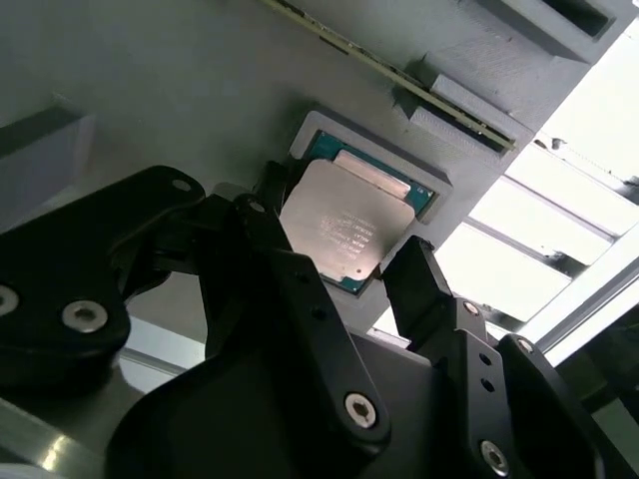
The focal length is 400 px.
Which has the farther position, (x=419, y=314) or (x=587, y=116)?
(x=587, y=116)

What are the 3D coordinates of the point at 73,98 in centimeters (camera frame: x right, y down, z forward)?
(-8.7, -4.9, 13.9)

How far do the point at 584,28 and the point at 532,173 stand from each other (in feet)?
0.202

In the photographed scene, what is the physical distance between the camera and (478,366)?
0.087m

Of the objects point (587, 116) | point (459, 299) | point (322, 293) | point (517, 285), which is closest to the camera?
point (322, 293)

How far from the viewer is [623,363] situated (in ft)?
4.519

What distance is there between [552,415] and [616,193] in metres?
0.112

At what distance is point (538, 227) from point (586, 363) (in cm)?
155.4

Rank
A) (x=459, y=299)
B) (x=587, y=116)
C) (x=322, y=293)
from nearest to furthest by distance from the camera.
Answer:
(x=322, y=293) → (x=459, y=299) → (x=587, y=116)

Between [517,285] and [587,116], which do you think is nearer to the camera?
[587,116]

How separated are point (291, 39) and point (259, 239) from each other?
2.78 inches

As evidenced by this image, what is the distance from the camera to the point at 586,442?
8.0 cm

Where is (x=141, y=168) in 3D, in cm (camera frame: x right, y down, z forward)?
(-6.8, -2.7, 15.1)

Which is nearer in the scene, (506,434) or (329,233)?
(506,434)

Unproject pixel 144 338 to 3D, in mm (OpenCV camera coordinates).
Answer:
(-93, 54, 210)

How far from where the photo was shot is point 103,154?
0.149 meters

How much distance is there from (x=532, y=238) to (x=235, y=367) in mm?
150

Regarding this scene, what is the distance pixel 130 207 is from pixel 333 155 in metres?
0.069

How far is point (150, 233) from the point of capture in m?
0.088

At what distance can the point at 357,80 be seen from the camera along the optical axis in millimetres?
132

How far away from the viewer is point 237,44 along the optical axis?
0.418 feet

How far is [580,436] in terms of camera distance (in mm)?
82

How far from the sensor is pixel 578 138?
5.79 inches
